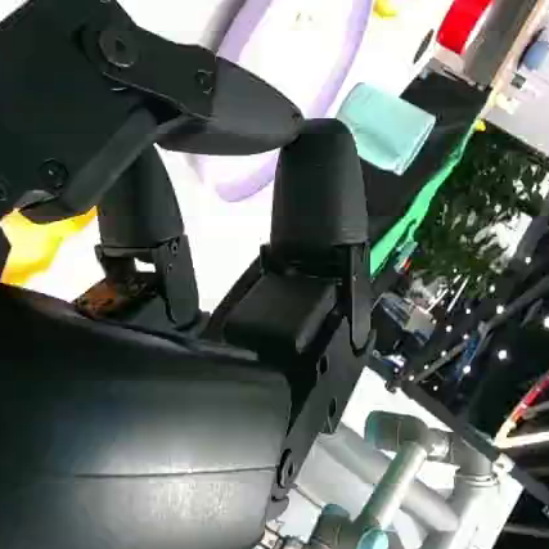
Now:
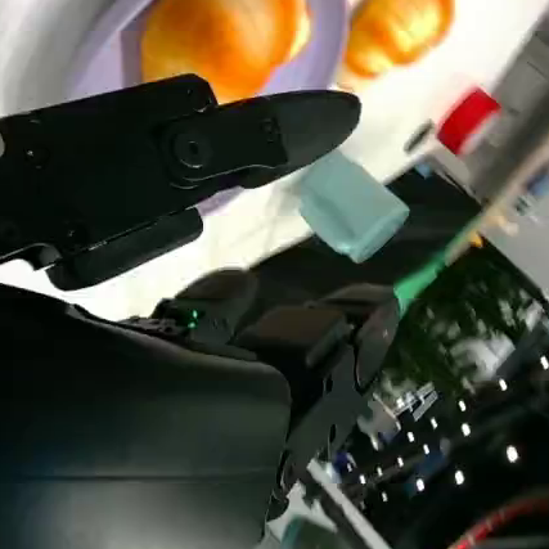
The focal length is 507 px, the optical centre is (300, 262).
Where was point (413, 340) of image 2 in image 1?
[434, 236]
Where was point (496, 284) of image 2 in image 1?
[506, 165]
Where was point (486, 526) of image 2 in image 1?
[536, 391]
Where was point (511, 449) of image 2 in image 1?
[546, 318]
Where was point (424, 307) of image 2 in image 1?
[441, 203]
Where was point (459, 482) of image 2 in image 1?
[503, 358]
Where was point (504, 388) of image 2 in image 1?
[529, 262]
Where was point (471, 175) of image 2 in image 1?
[465, 64]
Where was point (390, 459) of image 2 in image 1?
[433, 354]
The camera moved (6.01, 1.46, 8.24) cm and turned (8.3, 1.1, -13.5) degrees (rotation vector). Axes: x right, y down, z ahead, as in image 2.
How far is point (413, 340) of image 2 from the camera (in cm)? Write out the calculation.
Match in image 1: (434, 236)
Lens distortion: small
With the camera's turn undone = (434, 236) rotated by (-8.3, -1.1, 13.5) degrees = (418, 340)
Shift in x = 418 - 413 = 5 px, too small to triangulate
Depth by eye ≈ 415.9 cm
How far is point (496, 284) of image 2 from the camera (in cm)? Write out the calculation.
Match in image 1: (506, 165)
Lens distortion: small
With the camera's turn undone = (506, 165) rotated by (-8.3, -1.1, 13.5) degrees = (501, 288)
Shift in x = 501 - 496 = 5 px, too small to triangulate
Depth by eye ≈ 361.5 cm
